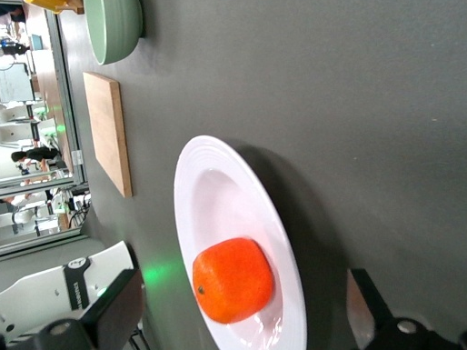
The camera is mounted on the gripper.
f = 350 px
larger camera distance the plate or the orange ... The plate.
